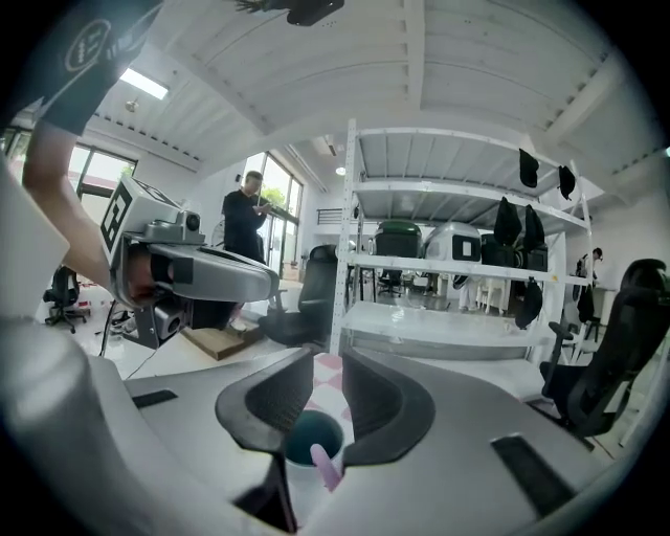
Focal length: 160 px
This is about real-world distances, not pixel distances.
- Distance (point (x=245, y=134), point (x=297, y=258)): 4.63 metres
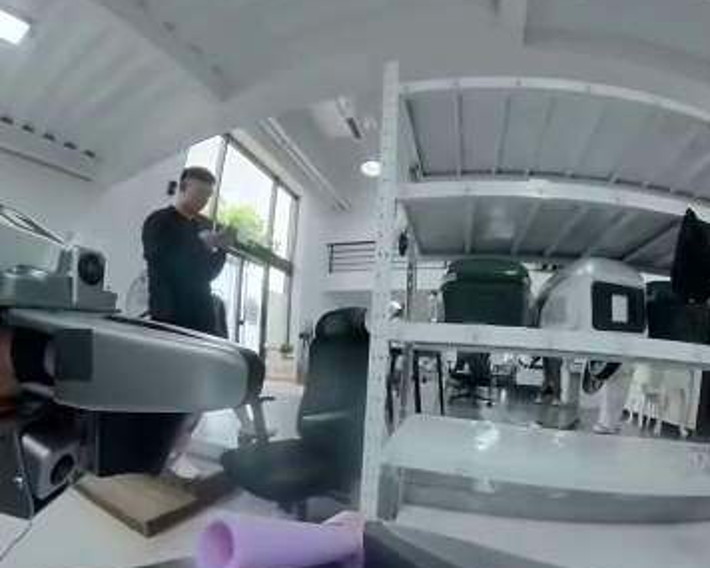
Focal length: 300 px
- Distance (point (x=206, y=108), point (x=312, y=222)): 4.47 metres
